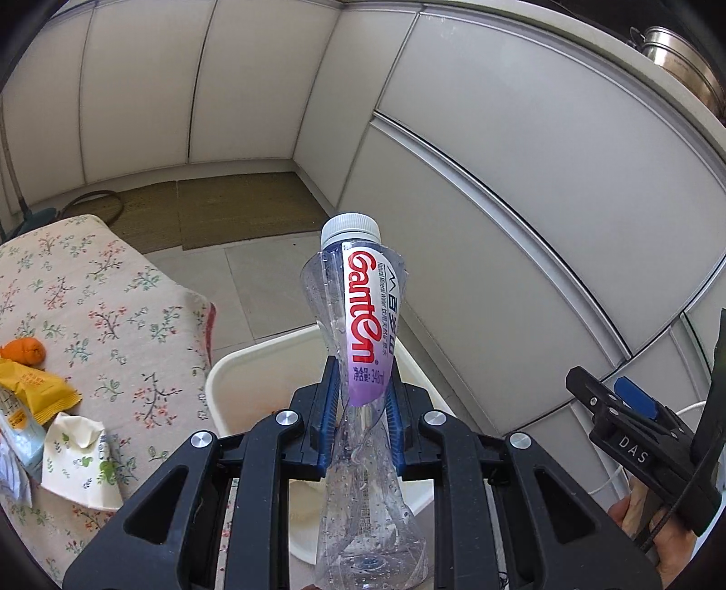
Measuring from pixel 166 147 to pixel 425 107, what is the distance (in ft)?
2.598

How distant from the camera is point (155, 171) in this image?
2.279 feet

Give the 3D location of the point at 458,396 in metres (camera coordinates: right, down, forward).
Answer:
(0.224, 0.233, 0.595)

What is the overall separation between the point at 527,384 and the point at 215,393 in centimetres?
47.7

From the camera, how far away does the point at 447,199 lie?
0.487m

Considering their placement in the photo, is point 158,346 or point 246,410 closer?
point 158,346

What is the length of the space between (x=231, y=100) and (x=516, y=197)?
85.3cm

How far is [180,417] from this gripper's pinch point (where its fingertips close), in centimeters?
18.5

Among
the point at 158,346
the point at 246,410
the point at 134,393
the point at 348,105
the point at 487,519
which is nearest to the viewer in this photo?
the point at 487,519

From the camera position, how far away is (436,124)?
1.499 ft

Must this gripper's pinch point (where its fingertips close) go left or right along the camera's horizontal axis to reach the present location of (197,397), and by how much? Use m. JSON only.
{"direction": "left", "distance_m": 0.150}

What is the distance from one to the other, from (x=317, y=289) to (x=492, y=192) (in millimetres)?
415

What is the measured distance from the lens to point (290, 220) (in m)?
0.844

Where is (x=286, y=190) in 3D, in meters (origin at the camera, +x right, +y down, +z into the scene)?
(-0.280, -0.391, 0.954)

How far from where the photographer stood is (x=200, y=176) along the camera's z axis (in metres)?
0.823

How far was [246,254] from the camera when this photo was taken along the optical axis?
27.31 inches

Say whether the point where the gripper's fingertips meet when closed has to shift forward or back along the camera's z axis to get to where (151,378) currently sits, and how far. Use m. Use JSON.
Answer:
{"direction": "forward", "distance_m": 0.070}

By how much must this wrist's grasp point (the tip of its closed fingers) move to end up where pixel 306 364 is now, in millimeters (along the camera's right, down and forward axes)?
(-67, 46, 190)

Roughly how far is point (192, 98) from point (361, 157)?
22.79 inches

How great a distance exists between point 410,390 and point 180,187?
1032 mm

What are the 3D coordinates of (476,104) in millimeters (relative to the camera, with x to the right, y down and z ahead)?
(199, -338, 376)

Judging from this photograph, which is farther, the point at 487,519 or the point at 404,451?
the point at 404,451

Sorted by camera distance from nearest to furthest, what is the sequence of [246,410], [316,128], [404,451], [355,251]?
[404,451]
[355,251]
[246,410]
[316,128]

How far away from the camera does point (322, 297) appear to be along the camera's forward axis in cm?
11.5

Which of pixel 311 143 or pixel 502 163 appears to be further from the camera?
pixel 311 143

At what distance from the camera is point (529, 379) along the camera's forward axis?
415mm

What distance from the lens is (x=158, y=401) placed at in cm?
19.0
